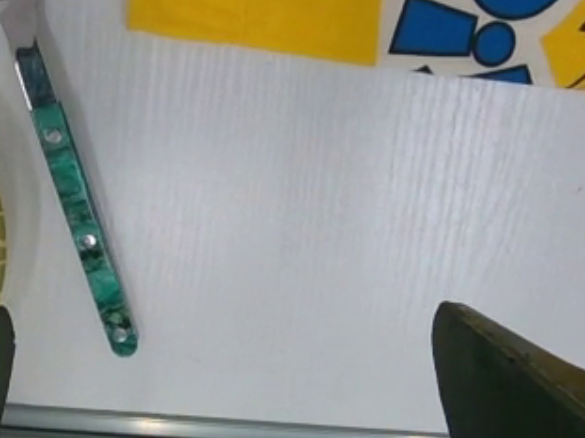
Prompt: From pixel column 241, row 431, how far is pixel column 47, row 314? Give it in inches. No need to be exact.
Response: 4

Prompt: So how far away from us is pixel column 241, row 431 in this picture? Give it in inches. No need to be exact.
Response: 14

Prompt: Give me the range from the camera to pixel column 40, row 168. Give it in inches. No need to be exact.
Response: 12

